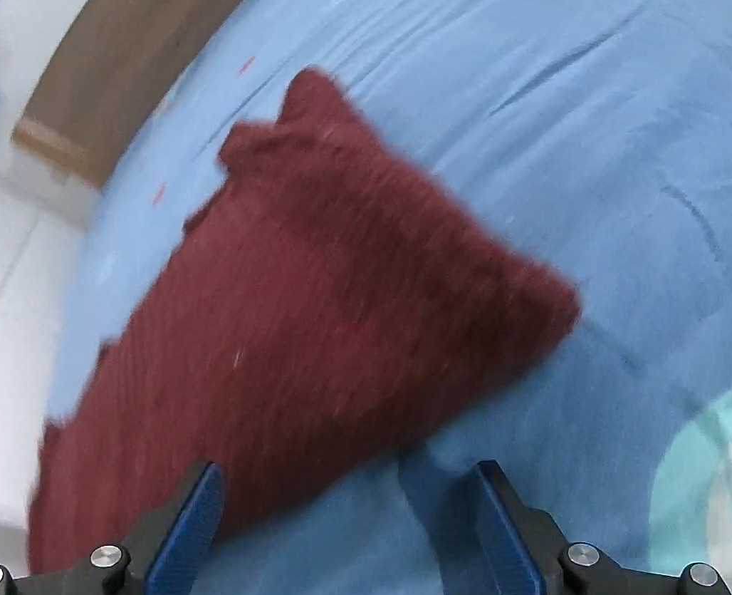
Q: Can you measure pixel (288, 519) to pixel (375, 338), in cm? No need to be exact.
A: 8
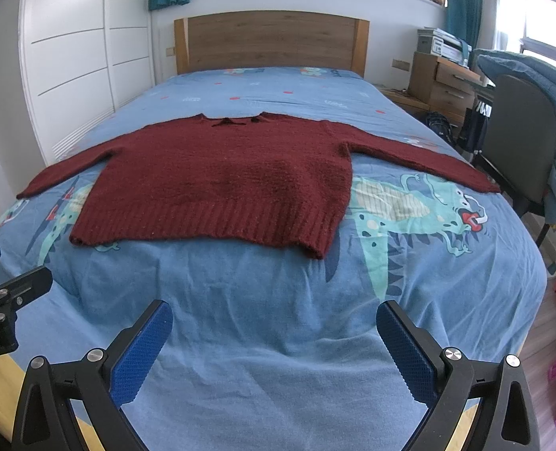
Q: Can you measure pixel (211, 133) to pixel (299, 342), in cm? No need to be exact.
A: 48
